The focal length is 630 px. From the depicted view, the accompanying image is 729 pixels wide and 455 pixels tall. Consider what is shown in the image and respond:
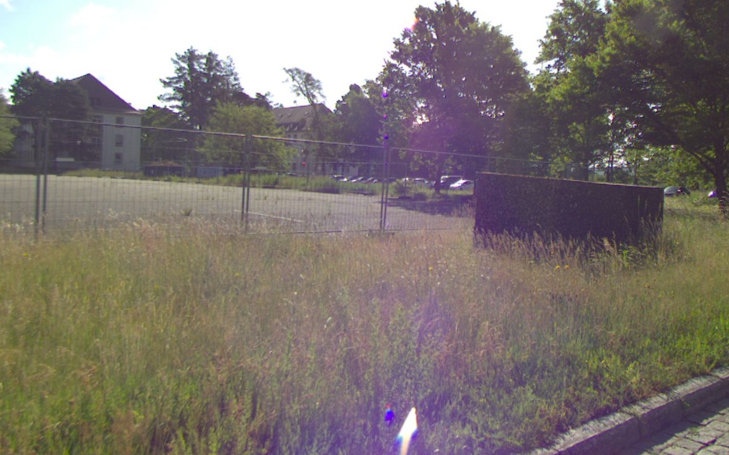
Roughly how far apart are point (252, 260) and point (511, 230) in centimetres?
390

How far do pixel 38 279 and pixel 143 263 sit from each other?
88cm

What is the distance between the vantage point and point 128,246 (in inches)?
285

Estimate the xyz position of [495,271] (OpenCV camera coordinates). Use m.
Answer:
(1.35, 0.43, 6.42)

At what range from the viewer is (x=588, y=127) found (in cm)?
3033

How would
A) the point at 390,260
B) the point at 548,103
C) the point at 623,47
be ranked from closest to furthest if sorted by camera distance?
the point at 390,260
the point at 623,47
the point at 548,103

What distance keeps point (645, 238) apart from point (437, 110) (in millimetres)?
25482

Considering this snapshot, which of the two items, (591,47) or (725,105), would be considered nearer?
(725,105)

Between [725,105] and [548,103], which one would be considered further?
[548,103]

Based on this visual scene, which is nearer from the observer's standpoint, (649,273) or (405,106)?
(649,273)

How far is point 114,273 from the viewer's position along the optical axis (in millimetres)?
6115

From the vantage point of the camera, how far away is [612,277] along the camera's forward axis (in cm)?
641

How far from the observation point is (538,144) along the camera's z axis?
3458 cm

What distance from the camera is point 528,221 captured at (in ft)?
27.7

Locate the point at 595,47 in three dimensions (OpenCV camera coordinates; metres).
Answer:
(10.05, -7.53, 26.52)

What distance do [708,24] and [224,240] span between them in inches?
866

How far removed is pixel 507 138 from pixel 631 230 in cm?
2411

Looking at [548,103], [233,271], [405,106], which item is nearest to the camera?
[233,271]

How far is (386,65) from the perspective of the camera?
3797cm

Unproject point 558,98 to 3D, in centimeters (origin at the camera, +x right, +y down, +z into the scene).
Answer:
(821, -524, 2600)

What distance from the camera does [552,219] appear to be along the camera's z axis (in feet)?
26.8

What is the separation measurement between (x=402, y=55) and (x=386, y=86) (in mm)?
2015

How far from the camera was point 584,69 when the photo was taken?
24576 millimetres
